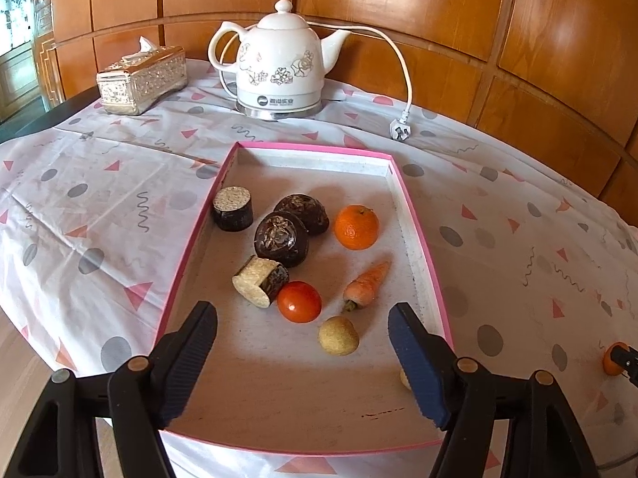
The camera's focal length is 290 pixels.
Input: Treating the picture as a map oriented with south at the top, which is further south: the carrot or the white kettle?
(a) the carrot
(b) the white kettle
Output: (b) the white kettle
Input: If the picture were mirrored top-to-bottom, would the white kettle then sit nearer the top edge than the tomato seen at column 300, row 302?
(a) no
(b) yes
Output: (a) no
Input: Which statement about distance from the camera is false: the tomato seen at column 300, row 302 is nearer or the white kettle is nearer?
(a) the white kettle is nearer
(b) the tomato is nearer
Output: (a) the white kettle is nearer
